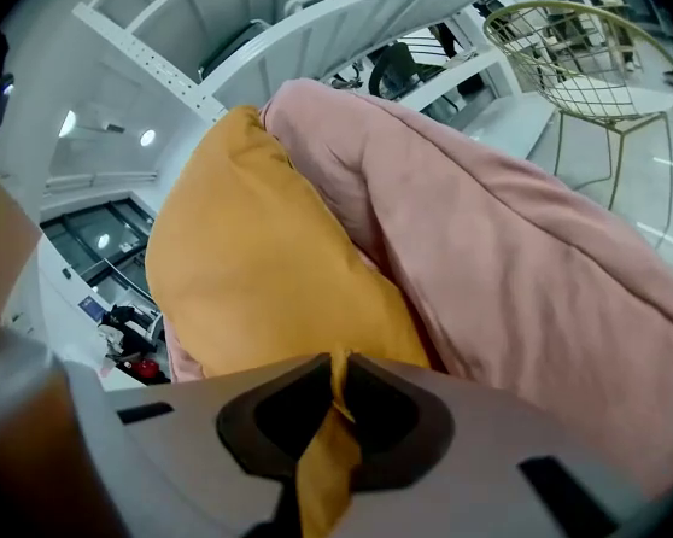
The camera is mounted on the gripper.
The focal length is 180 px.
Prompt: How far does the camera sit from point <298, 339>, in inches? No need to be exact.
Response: 6 inches or so.

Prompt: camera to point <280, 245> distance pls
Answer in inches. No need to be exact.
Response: 7 inches or so.

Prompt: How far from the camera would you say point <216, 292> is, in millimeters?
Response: About 185 millimeters from the camera.

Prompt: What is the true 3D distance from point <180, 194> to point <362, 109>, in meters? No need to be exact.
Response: They're about 0.27 meters apart.

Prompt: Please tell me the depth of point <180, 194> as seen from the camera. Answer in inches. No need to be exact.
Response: Depth: 8 inches.

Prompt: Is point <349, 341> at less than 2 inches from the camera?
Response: No

